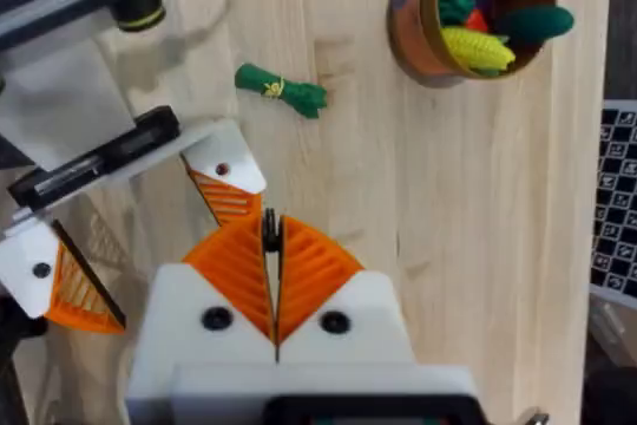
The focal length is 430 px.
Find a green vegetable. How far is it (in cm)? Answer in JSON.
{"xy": [534, 24], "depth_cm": 41.3}
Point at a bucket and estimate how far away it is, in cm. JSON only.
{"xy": [424, 58], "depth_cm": 43.9}
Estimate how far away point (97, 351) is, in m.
0.465
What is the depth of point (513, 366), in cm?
63.3
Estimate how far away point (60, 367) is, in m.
0.459
